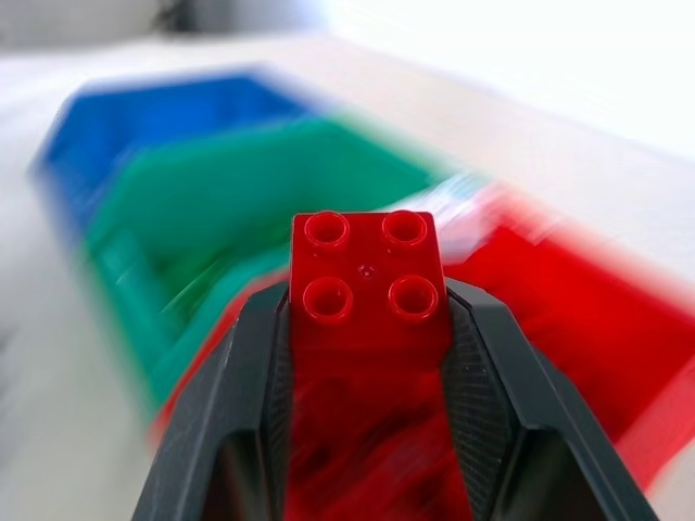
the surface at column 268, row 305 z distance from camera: 78 mm
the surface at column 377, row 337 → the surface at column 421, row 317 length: 9 mm
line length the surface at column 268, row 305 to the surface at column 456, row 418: 40 mm
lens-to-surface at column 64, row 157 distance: 285 mm
